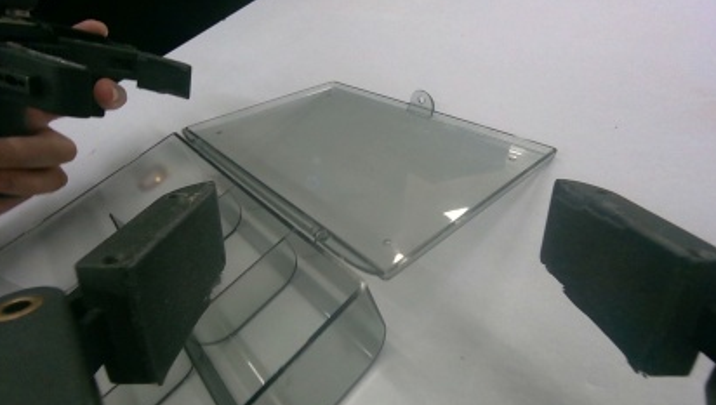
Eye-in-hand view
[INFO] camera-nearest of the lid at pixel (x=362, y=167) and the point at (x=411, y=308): the point at (x=411, y=308)
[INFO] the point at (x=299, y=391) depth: 0.144 m
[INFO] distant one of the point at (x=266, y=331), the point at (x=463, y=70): the point at (x=463, y=70)
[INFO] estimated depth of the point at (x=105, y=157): 0.336 m
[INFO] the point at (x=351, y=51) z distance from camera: 0.345 m
